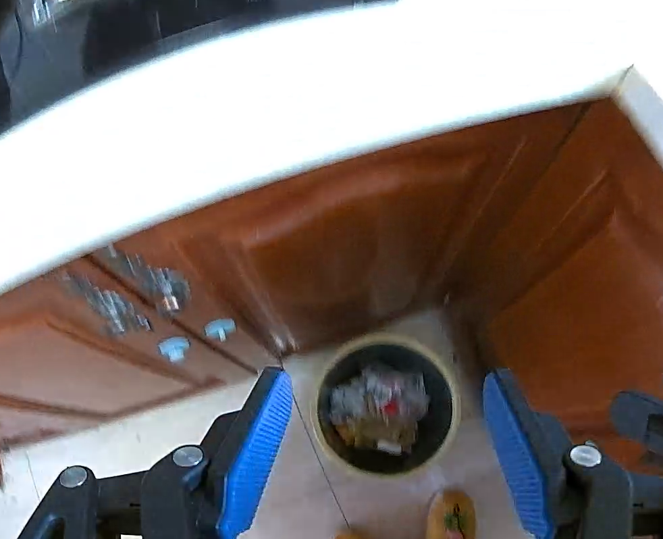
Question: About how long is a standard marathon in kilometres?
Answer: About 42.2 kilometres

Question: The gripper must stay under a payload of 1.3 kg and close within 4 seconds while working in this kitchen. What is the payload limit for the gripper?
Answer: The payload limit is 1.3 kg.

Question: Which is at a greater distance from the camera, the orange-brown cabinet doors seen at (x=387, y=230) or the black glossy cooktop seen at (x=121, y=32)?
Answer: orange-brown cabinet doors

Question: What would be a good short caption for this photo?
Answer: A gripper with blue pads reaches down in a kitchen corner with wooden cabinets.

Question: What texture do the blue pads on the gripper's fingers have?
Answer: Fine ridges

Question: More than 60 centimetres between the camera and the cream countertop seen at (x=468, y=41)? (yes/no)
Answer: No.

Question: Which one is more in the foreground, the round trash bin seen at (x=388, y=407) or the spot at pixel (x=603, y=19)?
Answer: spot at pixel (x=603, y=19)

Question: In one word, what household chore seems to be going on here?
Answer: Cleaning

